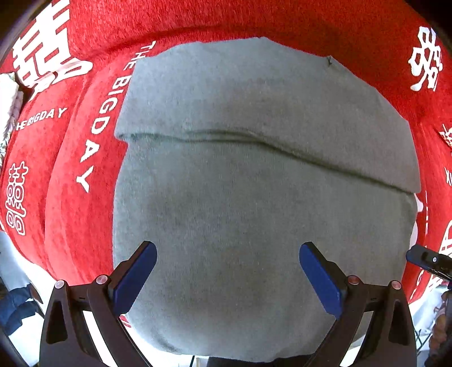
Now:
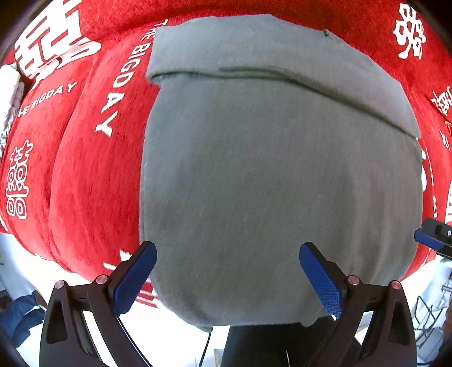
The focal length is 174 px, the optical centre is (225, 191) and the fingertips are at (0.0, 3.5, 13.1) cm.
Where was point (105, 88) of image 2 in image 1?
[85, 131]
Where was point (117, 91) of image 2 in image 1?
[94, 139]
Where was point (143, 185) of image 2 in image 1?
[115, 251]
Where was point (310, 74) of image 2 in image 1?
[293, 136]
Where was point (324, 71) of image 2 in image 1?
[314, 126]
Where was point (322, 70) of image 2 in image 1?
[312, 124]
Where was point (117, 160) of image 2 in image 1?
[95, 218]
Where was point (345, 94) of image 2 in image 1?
[334, 158]
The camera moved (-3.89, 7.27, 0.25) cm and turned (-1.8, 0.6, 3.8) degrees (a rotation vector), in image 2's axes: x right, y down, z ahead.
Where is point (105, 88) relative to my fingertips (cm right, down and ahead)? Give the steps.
Same point in image 1: (85, 131)
Lens distortion: too large to triangulate
Estimated depth ≈ 18.0 cm
Right of the camera ≈ -18.2 cm
Down from the camera ≈ -15.7 cm
Offset = (right, down, depth) - fingertips = (-18.2, -15.7, 18.0) - (0.0, 3.5, 13.1) = (-18.2, -19.2, 4.9) cm
Between the fingers? no
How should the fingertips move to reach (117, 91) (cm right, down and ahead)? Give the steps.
Same point in image 1: (94, 139)
Lens distortion: too large to triangulate
Estimated depth ≈ 17.5 cm
Right of the camera ≈ -15.0 cm
Down from the camera ≈ -13.9 cm
Offset = (right, down, depth) - fingertips = (-15.0, -13.9, 17.5) - (0.0, 3.5, 13.1) = (-15.0, -17.4, 4.4) cm
Between the fingers? no
